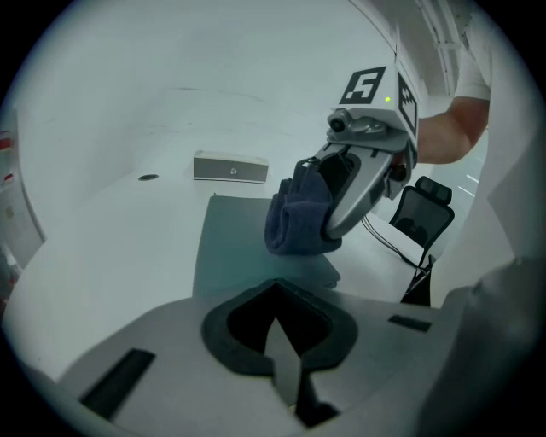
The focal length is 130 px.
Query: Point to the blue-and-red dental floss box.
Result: not in this picture
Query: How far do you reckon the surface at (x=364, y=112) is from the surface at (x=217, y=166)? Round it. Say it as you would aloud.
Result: thirty-eight centimetres
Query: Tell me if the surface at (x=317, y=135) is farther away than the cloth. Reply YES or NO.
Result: YES
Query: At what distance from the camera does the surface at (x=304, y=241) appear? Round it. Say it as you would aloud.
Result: eleven centimetres
